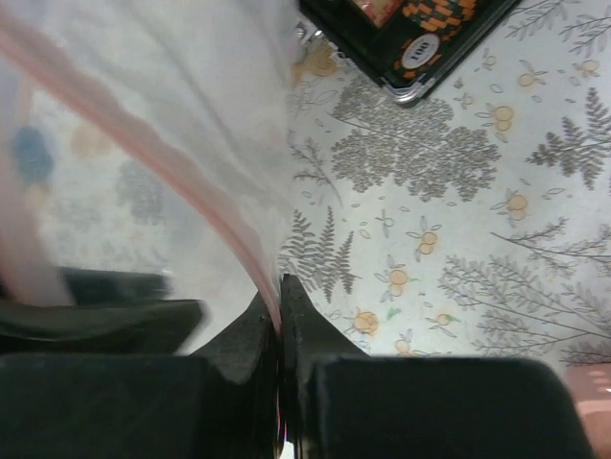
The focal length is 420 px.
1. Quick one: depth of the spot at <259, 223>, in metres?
0.361 metres
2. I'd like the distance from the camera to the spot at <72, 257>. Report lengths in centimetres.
48.8 centimetres
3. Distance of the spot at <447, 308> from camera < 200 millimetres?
no
